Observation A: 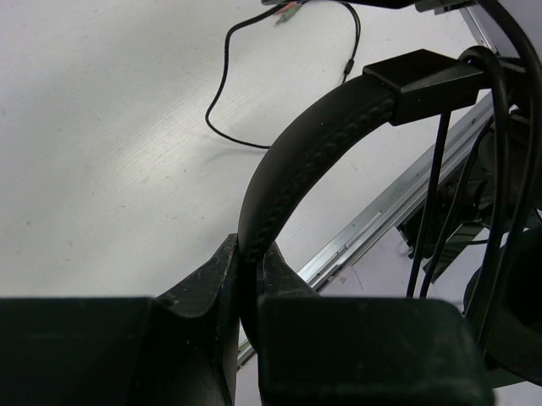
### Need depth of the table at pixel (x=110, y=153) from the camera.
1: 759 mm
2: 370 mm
2

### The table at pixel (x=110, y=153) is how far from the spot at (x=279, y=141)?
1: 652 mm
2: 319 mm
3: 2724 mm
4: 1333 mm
2

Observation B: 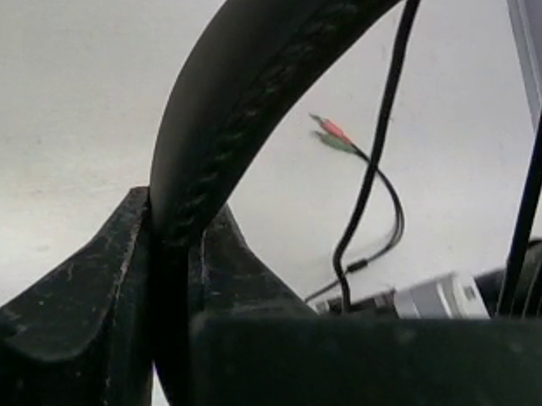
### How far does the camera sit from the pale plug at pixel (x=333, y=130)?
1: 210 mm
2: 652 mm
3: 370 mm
2

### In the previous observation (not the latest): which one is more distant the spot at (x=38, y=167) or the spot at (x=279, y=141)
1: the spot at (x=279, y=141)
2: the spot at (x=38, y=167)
2

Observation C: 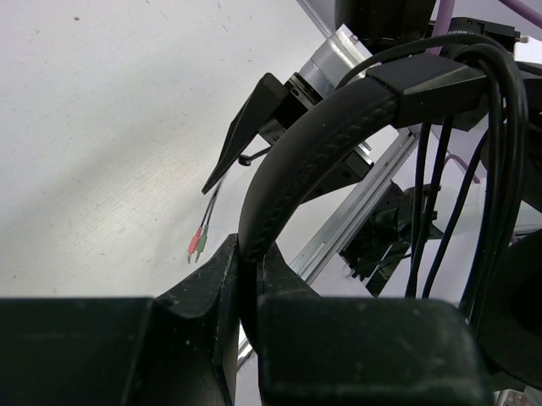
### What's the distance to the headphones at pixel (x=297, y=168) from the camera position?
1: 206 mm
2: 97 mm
2

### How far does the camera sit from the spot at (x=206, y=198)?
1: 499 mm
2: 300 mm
1

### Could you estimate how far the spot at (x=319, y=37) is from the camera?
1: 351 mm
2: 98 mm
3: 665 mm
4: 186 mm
3

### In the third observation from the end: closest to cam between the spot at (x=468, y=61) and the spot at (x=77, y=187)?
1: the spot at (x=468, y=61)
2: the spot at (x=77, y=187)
1

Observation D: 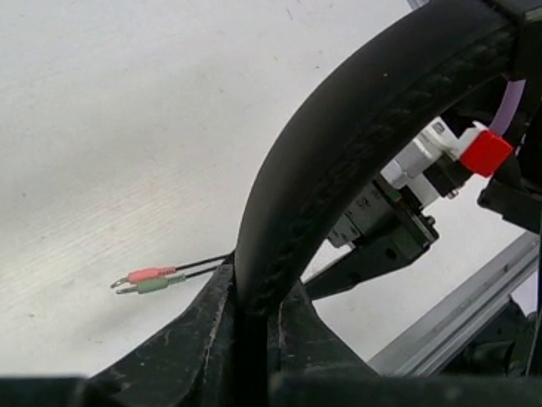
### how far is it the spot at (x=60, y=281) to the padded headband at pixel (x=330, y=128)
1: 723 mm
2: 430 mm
2

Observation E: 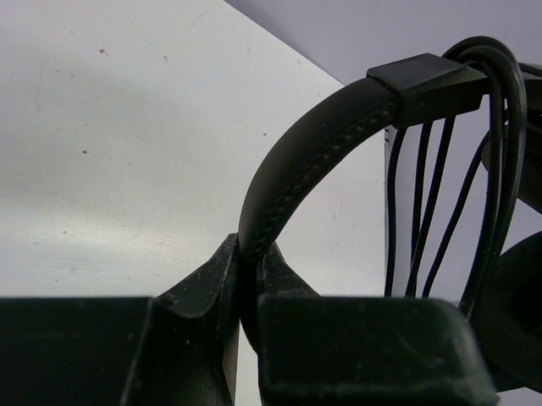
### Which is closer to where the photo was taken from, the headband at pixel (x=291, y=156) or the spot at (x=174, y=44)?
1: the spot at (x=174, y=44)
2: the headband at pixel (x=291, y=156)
2

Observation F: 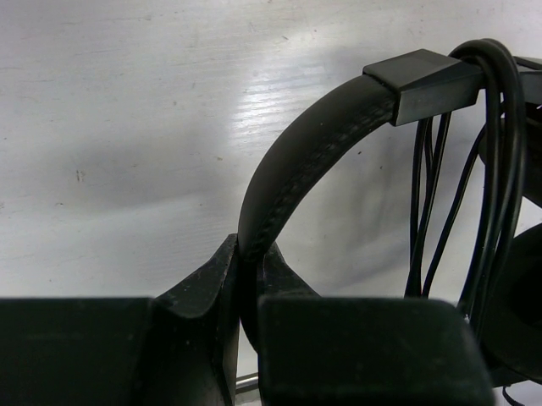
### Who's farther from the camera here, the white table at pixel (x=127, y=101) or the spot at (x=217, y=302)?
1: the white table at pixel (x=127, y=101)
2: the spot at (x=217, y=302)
1

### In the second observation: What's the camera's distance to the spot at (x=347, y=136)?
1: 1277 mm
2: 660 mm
2

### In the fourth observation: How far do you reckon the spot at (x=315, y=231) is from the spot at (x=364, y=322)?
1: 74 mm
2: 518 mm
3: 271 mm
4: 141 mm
2

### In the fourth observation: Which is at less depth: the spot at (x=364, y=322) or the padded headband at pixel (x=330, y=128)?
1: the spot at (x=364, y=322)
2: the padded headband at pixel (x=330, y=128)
2

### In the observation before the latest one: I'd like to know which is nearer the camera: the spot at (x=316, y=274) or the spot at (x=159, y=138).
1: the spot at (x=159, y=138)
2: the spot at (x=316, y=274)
1

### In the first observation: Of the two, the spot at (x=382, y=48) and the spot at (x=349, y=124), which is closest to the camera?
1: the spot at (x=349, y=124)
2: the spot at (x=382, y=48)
1

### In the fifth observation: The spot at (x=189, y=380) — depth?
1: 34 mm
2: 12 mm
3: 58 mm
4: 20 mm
3

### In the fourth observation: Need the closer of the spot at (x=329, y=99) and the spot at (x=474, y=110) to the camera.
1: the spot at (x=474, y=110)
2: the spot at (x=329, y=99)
2

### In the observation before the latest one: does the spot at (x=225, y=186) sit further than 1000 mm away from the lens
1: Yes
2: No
2

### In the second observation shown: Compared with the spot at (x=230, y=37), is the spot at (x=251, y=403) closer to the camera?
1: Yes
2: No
1

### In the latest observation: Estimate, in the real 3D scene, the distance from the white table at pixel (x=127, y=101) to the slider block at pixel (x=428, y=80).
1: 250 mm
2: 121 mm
2

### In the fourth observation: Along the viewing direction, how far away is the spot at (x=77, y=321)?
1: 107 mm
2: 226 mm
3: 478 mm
3

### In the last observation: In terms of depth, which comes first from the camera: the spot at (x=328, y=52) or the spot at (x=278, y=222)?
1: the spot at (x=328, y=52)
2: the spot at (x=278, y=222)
2

